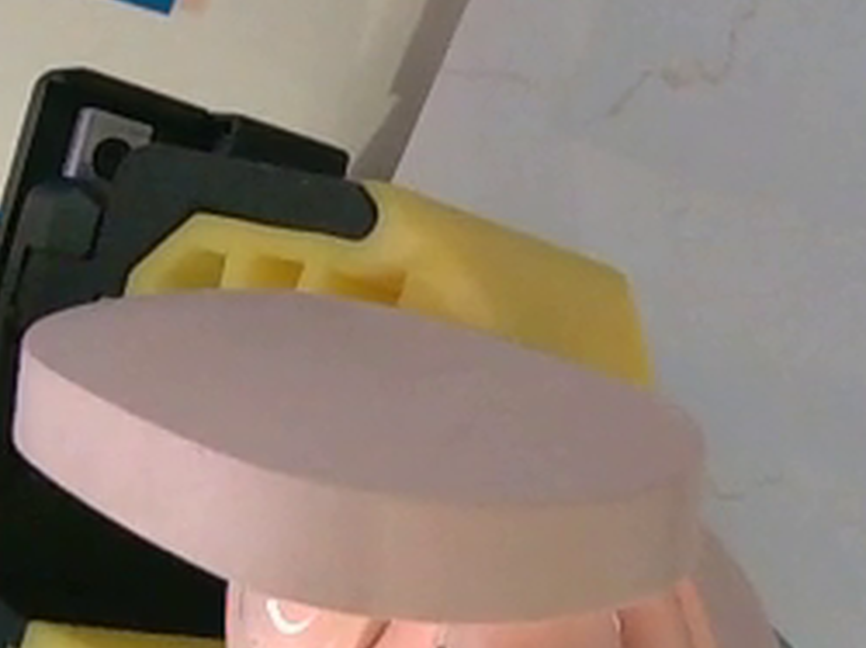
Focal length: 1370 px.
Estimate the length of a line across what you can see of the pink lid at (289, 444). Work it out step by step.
Real size: about 5.1 cm
Edges: (19, 390), (699, 526)
Size in the image = sqrt((699 - 19)^2 + (526 - 390)^2) = 693 px
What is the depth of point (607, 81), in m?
0.602
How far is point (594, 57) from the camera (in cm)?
61.2
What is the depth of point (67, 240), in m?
0.166
